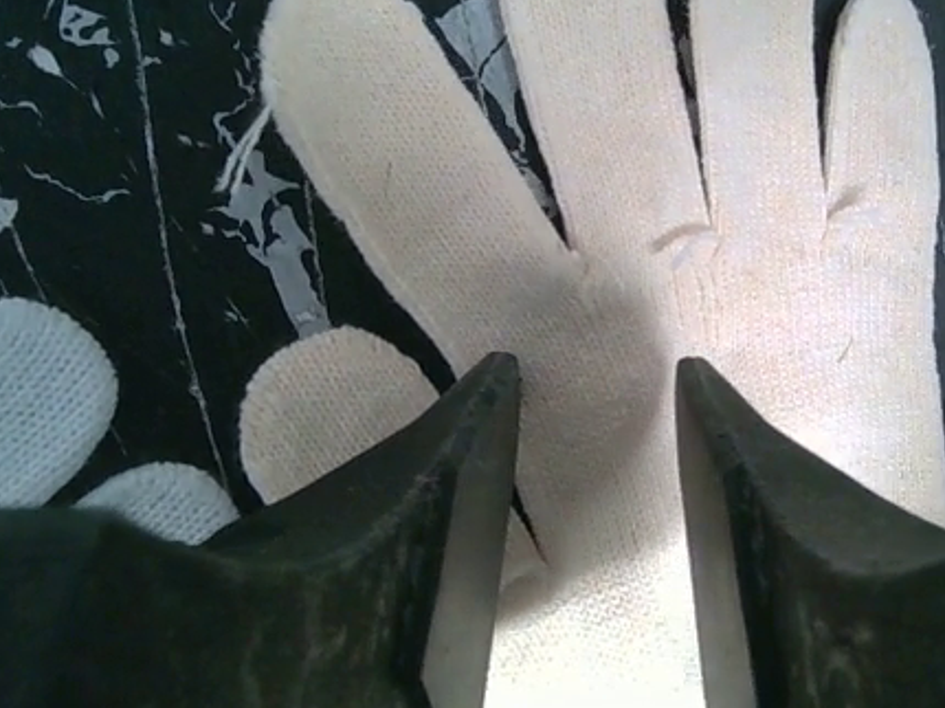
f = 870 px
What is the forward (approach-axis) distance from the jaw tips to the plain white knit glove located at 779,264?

About 3 centimetres.

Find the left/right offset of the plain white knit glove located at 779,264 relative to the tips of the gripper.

4 centimetres right.

